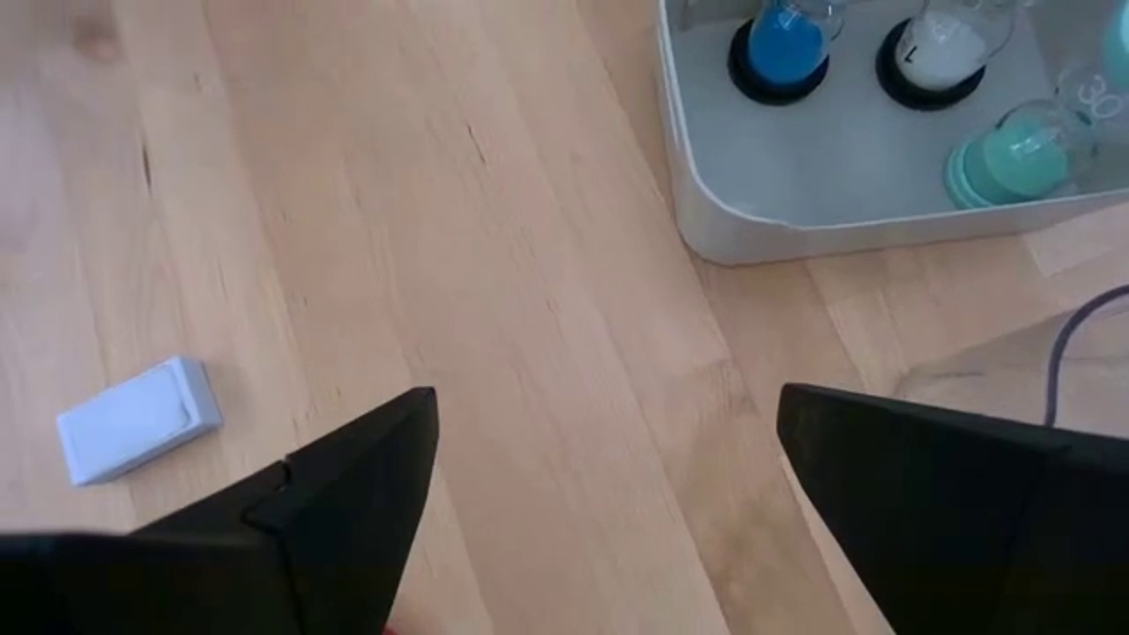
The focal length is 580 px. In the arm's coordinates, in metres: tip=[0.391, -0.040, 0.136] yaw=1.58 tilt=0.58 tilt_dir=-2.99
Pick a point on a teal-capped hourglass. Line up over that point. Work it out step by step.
Teal-capped hourglass: at (1029, 157)
Going straight down, the gripper lands at: (618, 431)
Gap right in the picture ≈ 0.165 m
Gap up in the picture ≈ 0.105 m
Picture right, in the arm's axes = (cos(yaw), sin(yaw)) = (cos(1.58), sin(1.58)) = (-0.009, 1.000)
Picture up, in the arm's axes = (-sin(yaw), cos(yaw)) = (-1.000, -0.009)
Move = gap right * picture right + gap up * picture up = 0.165 * (-0.009, 1.000) + 0.105 * (-1.000, -0.009) = (-0.106, 0.164) m
New position = tip + move = (0.391, -0.040) + (-0.106, 0.164) = (0.285, 0.124) m
Length of the move = sqrt((-0.106)^2 + 0.164^2) = 0.195 m
Lined up already (within 0.02 m)? 0.195 >= 0.02, so no
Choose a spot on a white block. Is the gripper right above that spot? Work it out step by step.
White block: at (150, 413)
Going straight down, the gripper lands at: (618, 431)
Gap right in the picture ≈ -0.208 m
Gap up in the picture ≈ 0.007 m
Picture right, in the arm's axes = (cos(yaw), sin(yaw)) = (cos(1.58), sin(1.58)) = (-0.009, 1.000)
Picture up, in the arm's axes = (-sin(yaw), cos(yaw)) = (-1.000, -0.009)
Move = gap right * picture right + gap up * picture up = -0.208 * (-0.009, 1.000) + 0.007 * (-1.000, -0.009) = (-0.005, -0.208) m
New position = tip + move = (0.391, -0.040) + (-0.005, -0.208) = (0.386, -0.248) m
Length of the move = sqrt((-0.005)^2 + (-0.208)^2) = 0.208 m
Lined up (within 0.02 m)? 0.208 >= 0.02, so no
